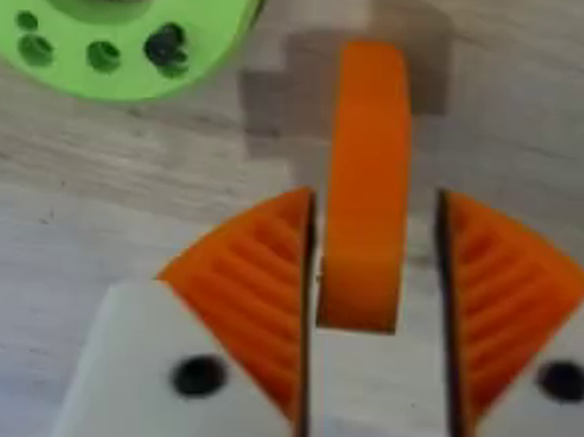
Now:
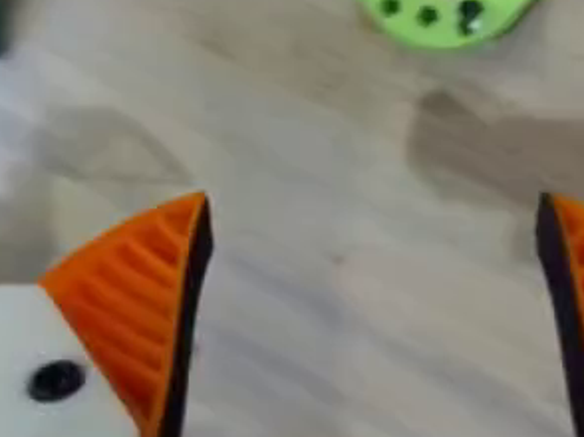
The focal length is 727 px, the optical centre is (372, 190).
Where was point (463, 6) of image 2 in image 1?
[154, 41]
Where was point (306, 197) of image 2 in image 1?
[29, 297]
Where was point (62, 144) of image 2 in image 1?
out of view
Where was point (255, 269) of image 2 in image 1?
out of view
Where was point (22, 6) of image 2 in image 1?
out of view
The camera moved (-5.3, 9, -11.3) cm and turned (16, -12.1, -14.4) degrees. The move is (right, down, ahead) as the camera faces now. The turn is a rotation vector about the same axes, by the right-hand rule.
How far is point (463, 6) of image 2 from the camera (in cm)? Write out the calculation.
Match in image 1: (154, 41)
Lens distortion: small
With the camera's turn undone = (154, 41) rotated by (-16, 12.1, 14.4) degrees = (332, 219)
Parallax in y = 219 - 6 = 213 px
Pixels from centre = 219 - 190 = 29 px
Depth = (focal length * move down - pixels from centre * move ahead) / parallax = (727 * 9 - 29 * (-11.3)) / 213 = (6543 - (-327.7)) / 213 = 6870.7 / 213 = 32.3 cm
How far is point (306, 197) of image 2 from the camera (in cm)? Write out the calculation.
Match in image 1: (29, 297)
Lens distortion: small
With the camera's turn undone = (29, 297) rotated by (-16, 12.1, 14.4) degrees = (145, 428)
Parallax in y = 428 - 197 = 231 px
Pixels from centre = 428 - 190 = 238 px
Depth = (focal length * move down - pixels from centre * move ahead) / parallax = (727 * 9 - 238 * (-11.3)) / 231 = (6543 - (-2689.4)) / 231 = 9232.4 / 231 = 40.0 cm
